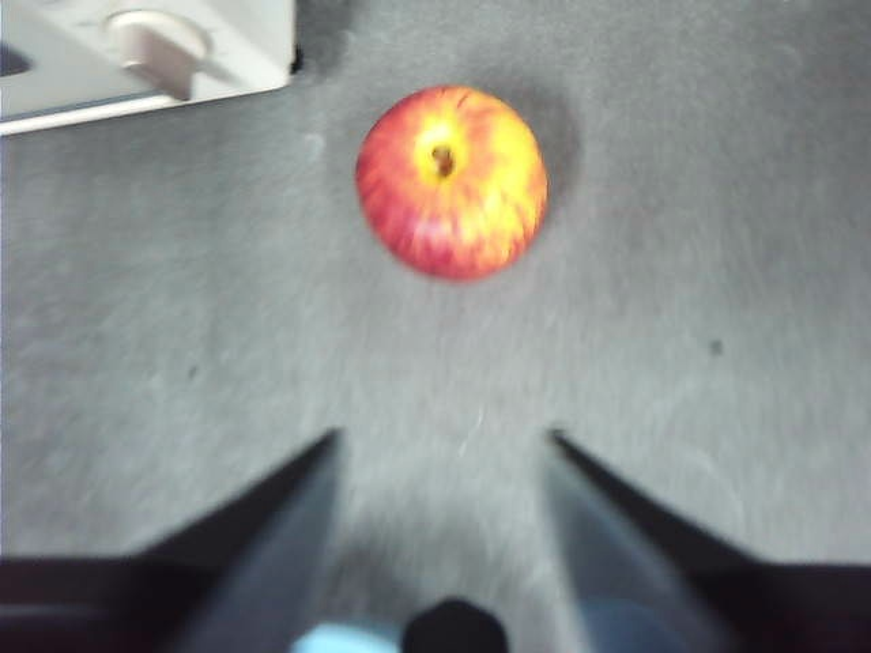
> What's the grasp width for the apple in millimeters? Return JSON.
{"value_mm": 70}
